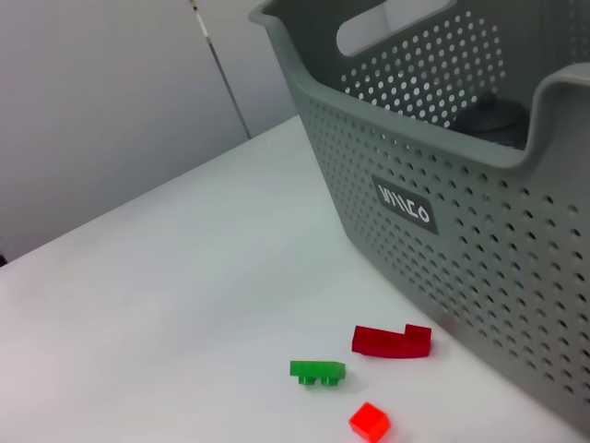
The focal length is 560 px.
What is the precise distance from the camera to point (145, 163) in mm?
808

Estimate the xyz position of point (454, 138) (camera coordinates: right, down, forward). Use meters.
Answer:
(0.060, -0.034, 0.220)

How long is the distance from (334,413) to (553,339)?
14.0 centimetres

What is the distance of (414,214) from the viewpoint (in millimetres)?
290

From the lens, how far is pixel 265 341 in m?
0.40

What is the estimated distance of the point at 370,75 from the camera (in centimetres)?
44.6

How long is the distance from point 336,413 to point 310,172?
305 mm

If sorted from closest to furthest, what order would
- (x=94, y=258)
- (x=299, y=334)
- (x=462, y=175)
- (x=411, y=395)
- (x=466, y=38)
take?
(x=462, y=175)
(x=411, y=395)
(x=299, y=334)
(x=466, y=38)
(x=94, y=258)

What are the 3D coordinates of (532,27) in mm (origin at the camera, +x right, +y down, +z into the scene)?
(198, -169, 481)

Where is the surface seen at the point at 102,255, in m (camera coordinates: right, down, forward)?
(-0.208, 0.032, 0.593)

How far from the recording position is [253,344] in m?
0.40

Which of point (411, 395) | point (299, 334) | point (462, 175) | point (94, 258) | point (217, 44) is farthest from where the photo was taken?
point (217, 44)

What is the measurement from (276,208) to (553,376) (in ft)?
1.09

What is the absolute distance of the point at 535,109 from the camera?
0.17 m

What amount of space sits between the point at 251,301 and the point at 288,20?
213 millimetres

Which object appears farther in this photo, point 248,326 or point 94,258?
point 94,258

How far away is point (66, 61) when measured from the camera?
0.72 m

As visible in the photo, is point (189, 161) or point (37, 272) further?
point (189, 161)

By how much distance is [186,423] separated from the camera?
0.36 meters

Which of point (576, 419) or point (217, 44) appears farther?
point (217, 44)

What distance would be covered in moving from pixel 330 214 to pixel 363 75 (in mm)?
128

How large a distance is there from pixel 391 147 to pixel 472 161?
6.2 cm

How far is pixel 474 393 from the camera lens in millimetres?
310
